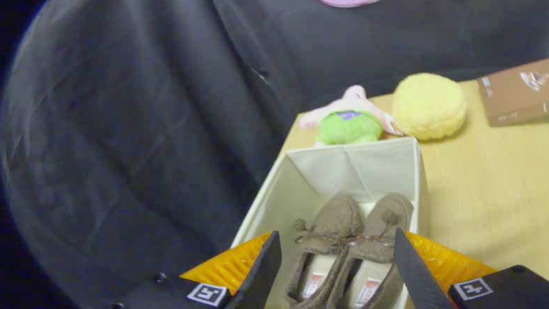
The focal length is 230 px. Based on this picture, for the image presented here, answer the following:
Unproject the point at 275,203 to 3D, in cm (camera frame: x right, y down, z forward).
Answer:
(-0.1, 7.8, 31.9)

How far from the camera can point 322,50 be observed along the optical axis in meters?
0.701

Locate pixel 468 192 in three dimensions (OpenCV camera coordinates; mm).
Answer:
(317, 79, 280)

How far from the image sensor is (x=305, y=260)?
0.321m

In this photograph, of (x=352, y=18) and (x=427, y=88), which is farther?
(x=352, y=18)

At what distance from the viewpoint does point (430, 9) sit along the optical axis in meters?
0.424

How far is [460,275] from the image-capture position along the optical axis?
0.203 ft

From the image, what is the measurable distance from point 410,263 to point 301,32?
0.793 meters

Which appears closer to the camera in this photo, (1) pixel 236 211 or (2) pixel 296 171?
(2) pixel 296 171

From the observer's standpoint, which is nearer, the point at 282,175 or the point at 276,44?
the point at 282,175

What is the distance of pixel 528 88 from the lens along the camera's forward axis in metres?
0.233

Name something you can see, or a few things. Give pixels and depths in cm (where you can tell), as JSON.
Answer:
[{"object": "cream fabric storage box", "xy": [413, 181]}, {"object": "brown book", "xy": [531, 90], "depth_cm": 22.3}, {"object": "table", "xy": [531, 201], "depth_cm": 18.1}, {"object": "yellow round cushion", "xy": [430, 106], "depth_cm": 34.9}]

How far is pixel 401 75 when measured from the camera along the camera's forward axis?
0.646 m

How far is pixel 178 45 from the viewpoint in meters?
0.650

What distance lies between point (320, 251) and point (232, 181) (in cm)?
55.6

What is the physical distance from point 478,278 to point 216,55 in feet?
2.822

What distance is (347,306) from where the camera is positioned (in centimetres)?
23.7

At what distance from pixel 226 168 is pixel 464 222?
0.712 meters
